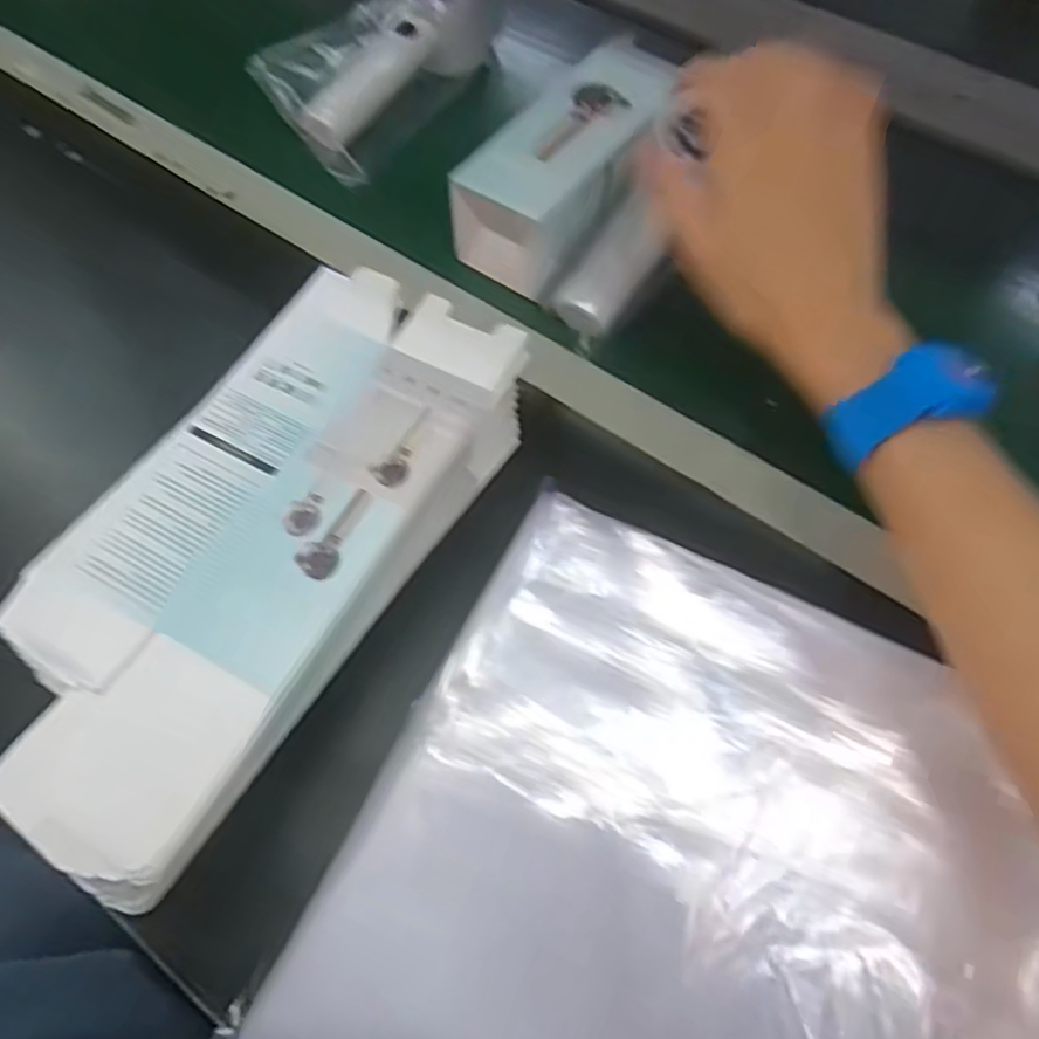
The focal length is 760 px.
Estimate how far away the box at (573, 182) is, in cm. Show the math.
Edges: (630, 41), (476, 270)
True size ≈ 16.2 cm
Apparent size = sqrt((630 - 476)^2 + (270 - 41)^2) = 276 px
Distance = focal length * true size / apparent size = 760 * 16.2 / 276 = 44.6 cm
